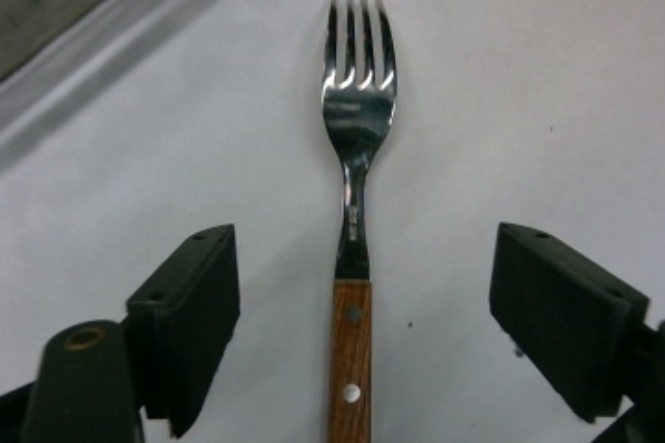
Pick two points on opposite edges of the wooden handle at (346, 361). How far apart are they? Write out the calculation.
Actual span ≈ 1.3 cm
Edge pixels: (331, 361), (370, 361)
Span in the image = 370 - 331 = 39 px
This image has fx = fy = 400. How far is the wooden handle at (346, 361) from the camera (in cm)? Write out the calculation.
Depth = focal length * actual span / span in the image = 400 * 1.3 / 39 = 13.3 cm
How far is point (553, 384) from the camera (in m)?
0.079
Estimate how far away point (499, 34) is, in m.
0.152
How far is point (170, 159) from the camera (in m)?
0.143
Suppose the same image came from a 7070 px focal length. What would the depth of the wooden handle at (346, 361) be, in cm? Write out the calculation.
Depth = focal length * actual span / span in the image = 7070 * 1.3 / 39 = 235.7 cm
